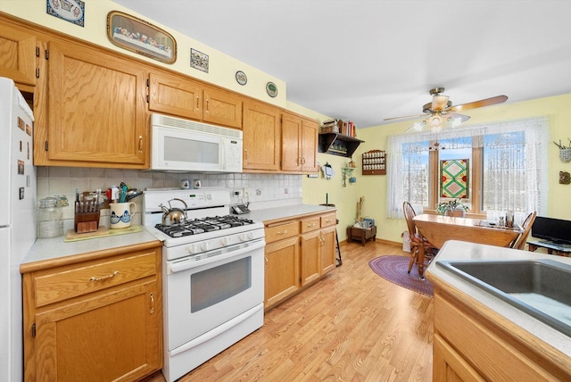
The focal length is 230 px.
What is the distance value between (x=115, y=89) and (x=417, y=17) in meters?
2.20

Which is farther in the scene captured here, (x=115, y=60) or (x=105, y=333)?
(x=115, y=60)

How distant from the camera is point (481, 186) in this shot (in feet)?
12.1

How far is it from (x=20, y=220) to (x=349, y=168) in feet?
14.6

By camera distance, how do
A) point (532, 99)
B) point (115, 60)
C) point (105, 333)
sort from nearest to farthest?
point (105, 333) < point (115, 60) < point (532, 99)

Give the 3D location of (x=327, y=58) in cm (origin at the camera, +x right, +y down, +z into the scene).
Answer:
(42, -132, 226)

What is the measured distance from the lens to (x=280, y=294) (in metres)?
2.27

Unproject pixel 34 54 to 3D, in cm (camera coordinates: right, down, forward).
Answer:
(-138, -75, 124)

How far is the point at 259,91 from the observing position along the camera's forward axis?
2559 millimetres

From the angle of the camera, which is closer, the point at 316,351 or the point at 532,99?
the point at 316,351

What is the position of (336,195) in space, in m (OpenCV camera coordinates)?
(1.00, 0.10, 4.44)

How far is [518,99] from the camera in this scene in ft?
10.5

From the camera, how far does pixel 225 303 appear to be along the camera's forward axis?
1.69 meters

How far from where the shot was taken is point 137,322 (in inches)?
53.4

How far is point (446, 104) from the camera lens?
2721 millimetres

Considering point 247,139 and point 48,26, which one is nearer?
point 48,26

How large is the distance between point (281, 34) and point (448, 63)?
172cm

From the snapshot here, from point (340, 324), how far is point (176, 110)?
7.59 feet

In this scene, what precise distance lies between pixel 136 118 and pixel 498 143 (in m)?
4.68

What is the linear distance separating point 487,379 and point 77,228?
213 centimetres

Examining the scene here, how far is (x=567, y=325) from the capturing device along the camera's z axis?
0.56 metres

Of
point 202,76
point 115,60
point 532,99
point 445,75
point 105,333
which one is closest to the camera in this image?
point 105,333

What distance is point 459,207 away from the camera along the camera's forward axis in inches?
143
